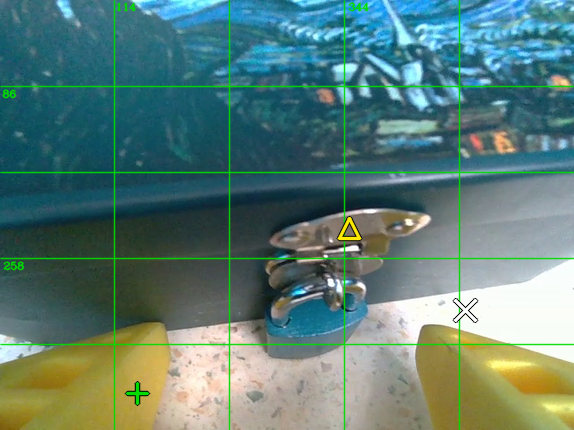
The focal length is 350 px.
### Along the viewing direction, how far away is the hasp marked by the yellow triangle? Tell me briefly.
About 5.5 cm.

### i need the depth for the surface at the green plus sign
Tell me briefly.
Its depth is about 7.7 cm.

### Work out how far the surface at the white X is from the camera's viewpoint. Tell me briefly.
Close to 11.1 cm.

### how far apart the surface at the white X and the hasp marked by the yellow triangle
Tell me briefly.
My estimate is 7.8 cm.

